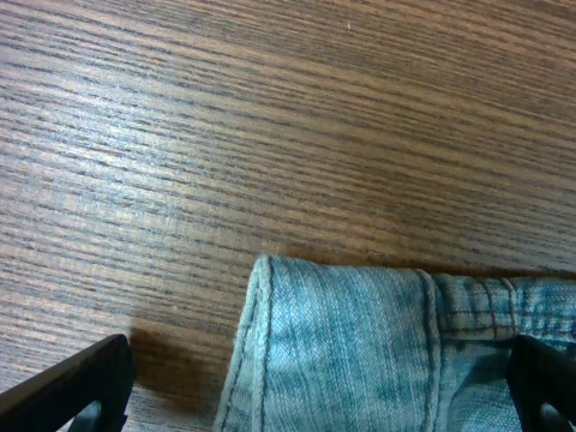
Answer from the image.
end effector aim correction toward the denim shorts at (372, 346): 1.3 cm to the right; 0.2 cm up
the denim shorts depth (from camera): 9.5 cm
